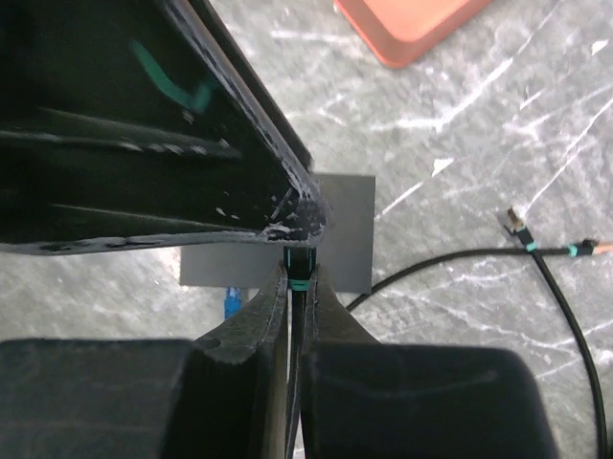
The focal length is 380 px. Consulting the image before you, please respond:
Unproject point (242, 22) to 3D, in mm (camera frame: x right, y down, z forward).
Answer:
(-66, -190, 347)

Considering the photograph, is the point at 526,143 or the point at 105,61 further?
the point at 526,143

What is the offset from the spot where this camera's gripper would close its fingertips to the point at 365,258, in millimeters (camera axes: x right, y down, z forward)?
(48, 7, 165)

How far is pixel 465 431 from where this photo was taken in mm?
29

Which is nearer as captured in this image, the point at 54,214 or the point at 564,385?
the point at 54,214

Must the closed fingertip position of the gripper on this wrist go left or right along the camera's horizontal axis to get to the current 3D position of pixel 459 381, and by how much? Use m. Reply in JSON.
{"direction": "right", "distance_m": 0.018}

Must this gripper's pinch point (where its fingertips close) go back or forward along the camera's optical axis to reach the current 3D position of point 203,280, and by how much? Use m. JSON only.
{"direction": "forward", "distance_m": 0.159}

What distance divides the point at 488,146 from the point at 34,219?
14.12 inches

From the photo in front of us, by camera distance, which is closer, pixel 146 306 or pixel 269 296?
pixel 269 296

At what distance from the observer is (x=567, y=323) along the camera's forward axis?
34.5 cm

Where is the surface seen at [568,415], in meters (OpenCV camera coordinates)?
(0.233, 0.172, 0.341)

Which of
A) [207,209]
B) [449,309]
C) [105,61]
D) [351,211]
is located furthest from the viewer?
[449,309]

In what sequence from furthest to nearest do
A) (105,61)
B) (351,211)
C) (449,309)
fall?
(449,309), (351,211), (105,61)

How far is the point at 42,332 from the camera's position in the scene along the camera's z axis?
0.326m

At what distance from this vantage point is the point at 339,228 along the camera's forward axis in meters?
0.315

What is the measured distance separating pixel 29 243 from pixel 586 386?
0.432 m

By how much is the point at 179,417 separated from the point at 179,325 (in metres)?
0.324

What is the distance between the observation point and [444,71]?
13.86 inches

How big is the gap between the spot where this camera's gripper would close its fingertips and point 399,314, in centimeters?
21.6

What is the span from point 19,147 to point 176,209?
0.032m

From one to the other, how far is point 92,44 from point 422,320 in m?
0.327

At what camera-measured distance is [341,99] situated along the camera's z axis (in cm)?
34.7

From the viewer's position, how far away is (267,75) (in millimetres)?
345

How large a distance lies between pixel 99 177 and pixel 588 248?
393 mm

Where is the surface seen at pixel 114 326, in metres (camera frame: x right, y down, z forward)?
(-0.175, 0.087, 0.329)

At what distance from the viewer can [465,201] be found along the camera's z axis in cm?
34.6

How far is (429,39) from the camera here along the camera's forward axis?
0.329 metres
